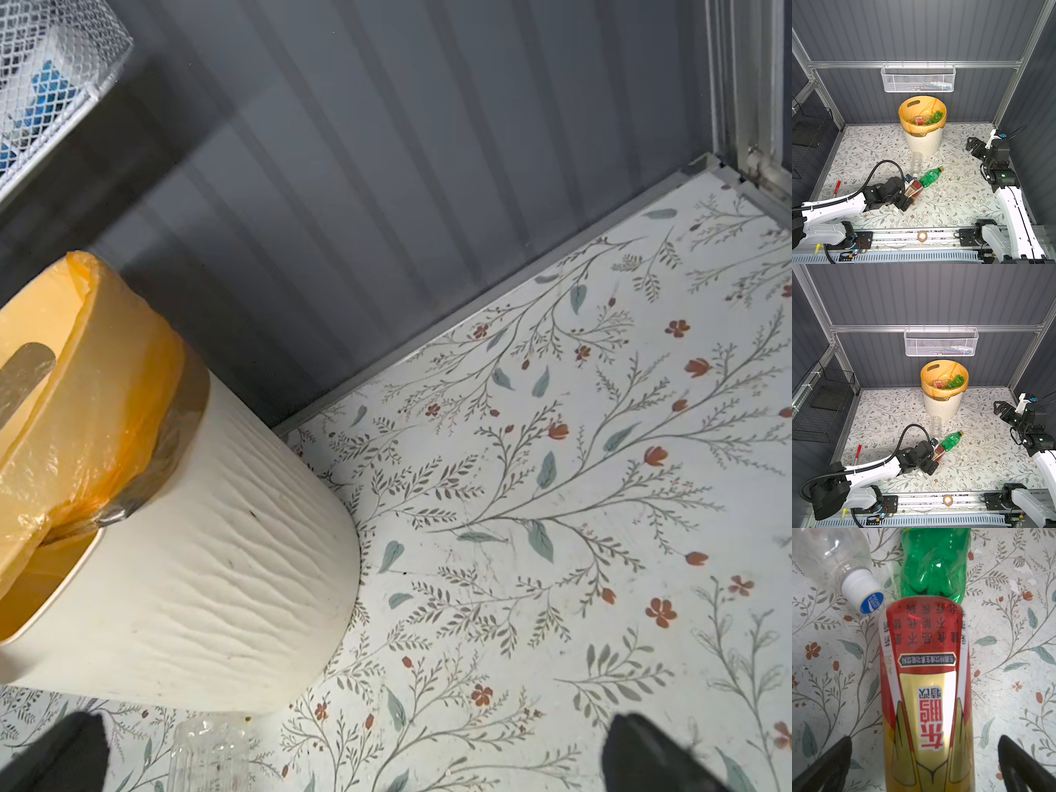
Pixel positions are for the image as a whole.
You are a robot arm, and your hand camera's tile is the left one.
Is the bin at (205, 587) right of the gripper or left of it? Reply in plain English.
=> The lateral correction needed for the bin at (205, 587) is to the left.
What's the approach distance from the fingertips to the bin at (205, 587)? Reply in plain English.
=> Ignoring sideways offset, the bin at (205, 587) is ahead of the fingertips along the gripper's pointing direction by 190 mm.
